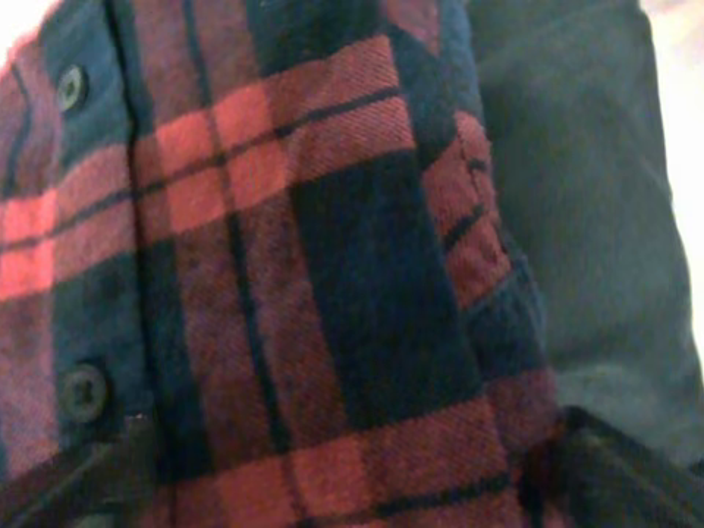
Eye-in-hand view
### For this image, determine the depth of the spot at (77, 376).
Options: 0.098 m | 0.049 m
0.098 m

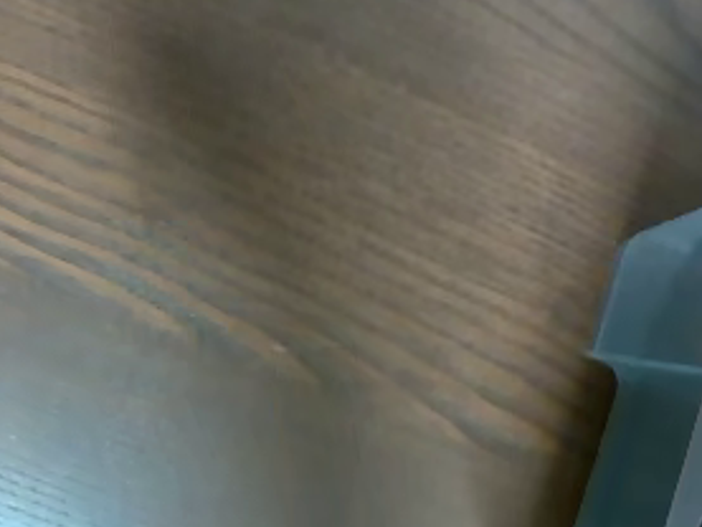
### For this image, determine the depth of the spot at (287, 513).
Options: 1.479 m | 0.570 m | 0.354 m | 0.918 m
0.354 m

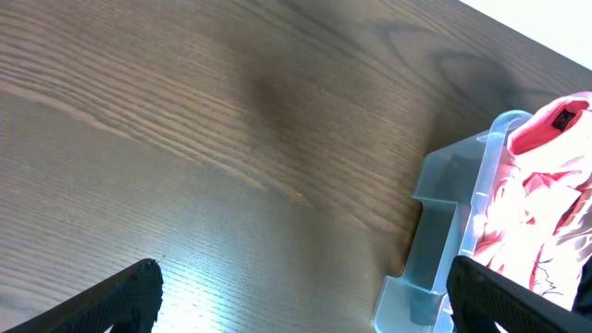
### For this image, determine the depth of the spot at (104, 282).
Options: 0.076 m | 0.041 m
0.076 m

